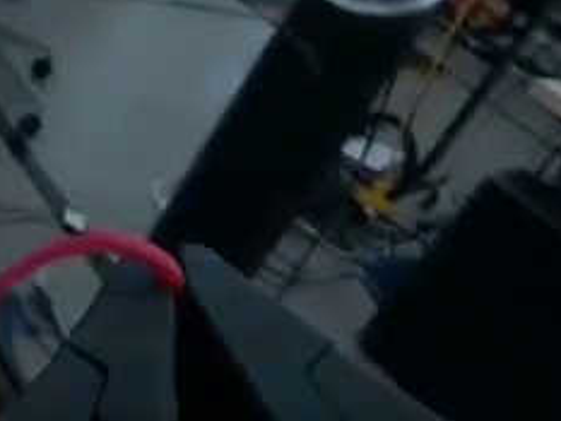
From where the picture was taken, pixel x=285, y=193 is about 0.897 m away.
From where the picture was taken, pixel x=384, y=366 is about 2.117 m away.
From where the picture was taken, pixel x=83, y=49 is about 2.727 m away.
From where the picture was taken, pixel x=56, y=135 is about 2.179 m away.
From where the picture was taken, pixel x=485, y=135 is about 3.318 m away.
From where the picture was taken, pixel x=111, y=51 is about 2.834 m away.
